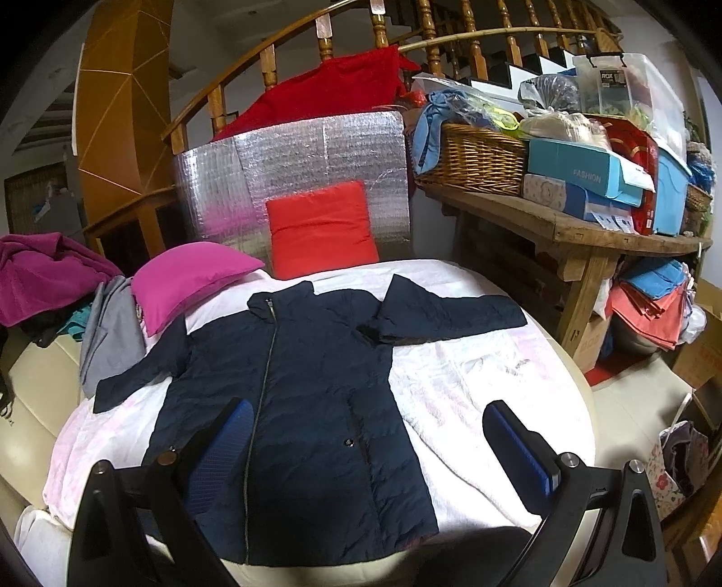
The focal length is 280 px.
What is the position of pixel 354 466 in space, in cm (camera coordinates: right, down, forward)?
(-1.3, 19.7, 32.5)

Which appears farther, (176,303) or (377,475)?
(176,303)

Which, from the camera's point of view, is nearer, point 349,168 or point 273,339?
point 273,339

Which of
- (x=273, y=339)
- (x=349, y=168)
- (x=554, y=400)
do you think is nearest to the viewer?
(x=554, y=400)

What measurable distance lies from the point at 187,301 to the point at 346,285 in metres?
0.475

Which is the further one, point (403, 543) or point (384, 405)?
point (384, 405)

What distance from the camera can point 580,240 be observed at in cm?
45.4

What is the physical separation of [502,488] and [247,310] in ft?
2.299

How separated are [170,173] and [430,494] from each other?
1.477 metres

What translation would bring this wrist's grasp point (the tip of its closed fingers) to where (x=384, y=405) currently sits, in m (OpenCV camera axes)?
(0.028, 0.096, 0.265)

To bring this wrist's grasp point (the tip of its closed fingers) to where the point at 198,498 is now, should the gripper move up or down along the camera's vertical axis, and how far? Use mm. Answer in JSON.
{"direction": "down", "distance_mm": 19}

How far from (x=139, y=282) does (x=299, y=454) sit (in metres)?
0.745

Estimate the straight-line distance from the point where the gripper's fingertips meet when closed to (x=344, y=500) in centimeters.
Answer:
24.6

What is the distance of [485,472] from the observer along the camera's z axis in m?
0.305

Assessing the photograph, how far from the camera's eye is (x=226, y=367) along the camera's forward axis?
0.519 meters

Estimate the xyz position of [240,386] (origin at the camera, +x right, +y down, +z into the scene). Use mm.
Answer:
(-232, 134, 474)

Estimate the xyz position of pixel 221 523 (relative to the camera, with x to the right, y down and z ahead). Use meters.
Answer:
(-0.184, 0.268, 0.248)

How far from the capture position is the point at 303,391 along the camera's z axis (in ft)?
1.482

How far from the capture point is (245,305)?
0.774 metres

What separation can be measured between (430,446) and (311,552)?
22.2 cm

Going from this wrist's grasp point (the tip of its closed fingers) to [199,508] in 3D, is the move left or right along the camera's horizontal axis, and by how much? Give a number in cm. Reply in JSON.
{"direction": "left", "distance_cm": 5.1}

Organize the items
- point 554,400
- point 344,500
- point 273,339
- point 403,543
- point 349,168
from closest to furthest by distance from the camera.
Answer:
1. point 403,543
2. point 344,500
3. point 554,400
4. point 273,339
5. point 349,168

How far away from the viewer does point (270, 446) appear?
362 millimetres

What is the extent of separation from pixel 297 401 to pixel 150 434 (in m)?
0.318

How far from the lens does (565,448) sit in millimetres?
308

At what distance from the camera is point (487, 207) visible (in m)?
0.683

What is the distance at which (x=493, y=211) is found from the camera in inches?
25.67
